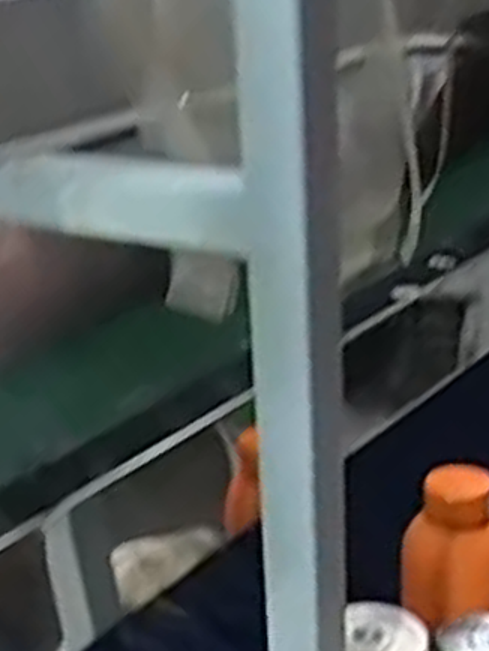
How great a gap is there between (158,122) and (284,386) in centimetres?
14.1

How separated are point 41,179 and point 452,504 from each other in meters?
0.323

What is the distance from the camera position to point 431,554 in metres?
0.695

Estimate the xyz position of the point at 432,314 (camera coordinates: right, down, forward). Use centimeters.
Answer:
(34.4, -1.7, 207.8)

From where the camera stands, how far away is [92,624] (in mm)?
652

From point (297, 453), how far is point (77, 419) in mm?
177

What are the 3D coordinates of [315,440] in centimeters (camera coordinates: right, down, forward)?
(3.2, 5.2, 49.7)

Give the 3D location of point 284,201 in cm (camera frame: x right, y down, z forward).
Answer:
(1.6, -5.0, 46.1)

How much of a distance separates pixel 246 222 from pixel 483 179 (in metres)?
0.791

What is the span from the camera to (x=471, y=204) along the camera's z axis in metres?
1.235

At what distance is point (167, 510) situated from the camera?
1.063m

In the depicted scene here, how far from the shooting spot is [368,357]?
215.7 centimetres

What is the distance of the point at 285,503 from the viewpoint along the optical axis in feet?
1.696

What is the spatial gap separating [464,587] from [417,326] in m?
1.453

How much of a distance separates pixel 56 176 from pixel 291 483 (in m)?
0.192

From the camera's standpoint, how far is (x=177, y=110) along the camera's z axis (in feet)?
1.694

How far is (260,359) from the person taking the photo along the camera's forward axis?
0.499 metres

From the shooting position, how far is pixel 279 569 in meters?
0.535
